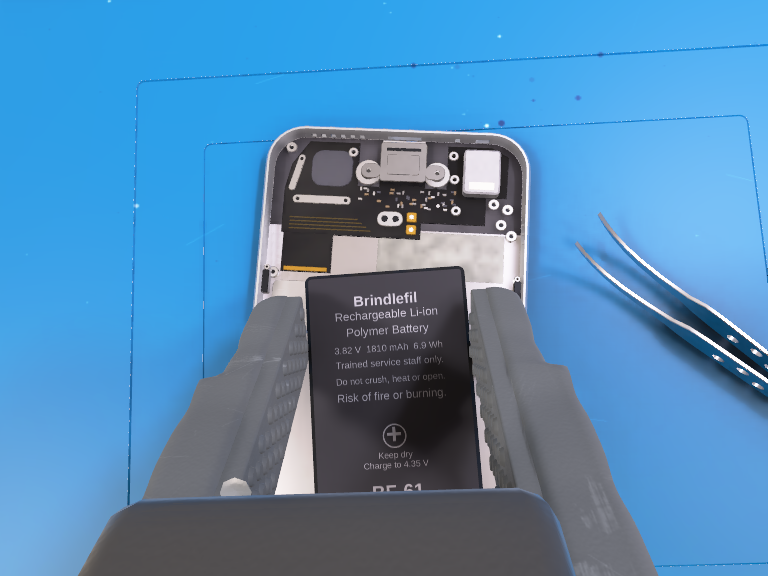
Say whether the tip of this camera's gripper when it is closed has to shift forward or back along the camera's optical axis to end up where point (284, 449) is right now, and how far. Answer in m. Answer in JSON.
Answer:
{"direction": "back", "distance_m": 0.036}

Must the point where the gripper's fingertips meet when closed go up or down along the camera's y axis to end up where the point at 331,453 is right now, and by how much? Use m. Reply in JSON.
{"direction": "down", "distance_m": 0.030}

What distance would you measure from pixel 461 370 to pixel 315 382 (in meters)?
0.04

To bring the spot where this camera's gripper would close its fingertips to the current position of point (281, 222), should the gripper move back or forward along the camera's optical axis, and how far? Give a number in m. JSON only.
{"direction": "forward", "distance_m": 0.022}

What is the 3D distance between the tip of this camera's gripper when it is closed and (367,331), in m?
0.006

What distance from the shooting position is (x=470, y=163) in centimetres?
18.7

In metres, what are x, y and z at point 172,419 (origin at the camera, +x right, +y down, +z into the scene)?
(-0.055, 0.034, 0.185)

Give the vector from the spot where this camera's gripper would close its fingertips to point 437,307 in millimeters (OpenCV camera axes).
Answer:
(12, -4, 2)

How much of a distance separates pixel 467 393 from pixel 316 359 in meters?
0.04

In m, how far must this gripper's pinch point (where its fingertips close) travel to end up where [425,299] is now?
0.01

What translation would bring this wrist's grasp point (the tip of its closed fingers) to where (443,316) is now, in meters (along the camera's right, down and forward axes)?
(0.013, -0.002, 0.002)

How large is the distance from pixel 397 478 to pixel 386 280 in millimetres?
46

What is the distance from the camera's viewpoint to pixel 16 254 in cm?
19.4

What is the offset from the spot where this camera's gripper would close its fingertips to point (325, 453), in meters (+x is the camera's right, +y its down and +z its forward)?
(-0.014, 0.030, -0.002)

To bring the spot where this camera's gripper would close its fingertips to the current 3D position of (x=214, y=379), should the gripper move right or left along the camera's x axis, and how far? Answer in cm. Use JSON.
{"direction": "left", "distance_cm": 3.2}

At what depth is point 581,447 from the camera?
0.10 meters

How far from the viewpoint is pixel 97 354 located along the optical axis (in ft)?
0.62

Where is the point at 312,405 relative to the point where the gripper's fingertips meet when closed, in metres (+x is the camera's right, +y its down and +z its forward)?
(-0.018, 0.019, 0.000)

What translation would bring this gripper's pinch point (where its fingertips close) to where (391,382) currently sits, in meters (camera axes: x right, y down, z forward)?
(0.001, 0.014, 0.000)

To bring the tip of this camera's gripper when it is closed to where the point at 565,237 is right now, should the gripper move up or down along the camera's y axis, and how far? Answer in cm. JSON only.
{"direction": "up", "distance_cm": 2.2}
